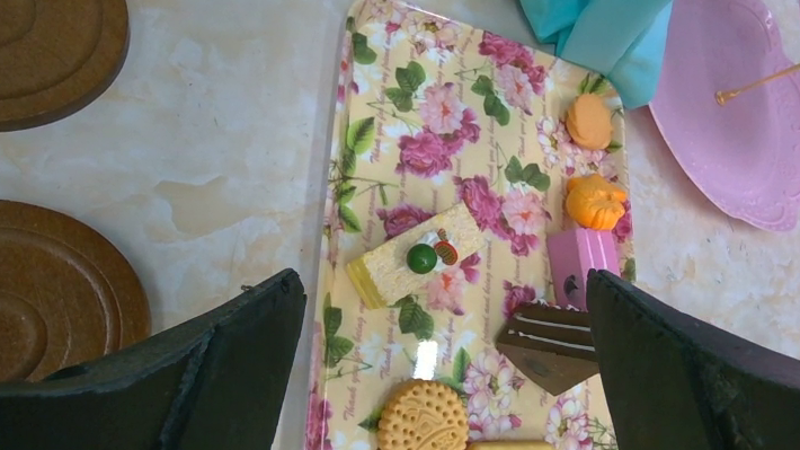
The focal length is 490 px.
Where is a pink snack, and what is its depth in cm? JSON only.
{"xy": [580, 246], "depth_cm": 29.6}
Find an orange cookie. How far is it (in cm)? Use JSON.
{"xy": [424, 428], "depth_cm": 24.2}
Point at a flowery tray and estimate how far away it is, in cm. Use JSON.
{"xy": [454, 99], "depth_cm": 31.1}
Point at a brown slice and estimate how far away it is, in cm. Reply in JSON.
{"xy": [543, 340], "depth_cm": 25.9}
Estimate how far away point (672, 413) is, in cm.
9.3
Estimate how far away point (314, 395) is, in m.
0.226
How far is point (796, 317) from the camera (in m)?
0.437
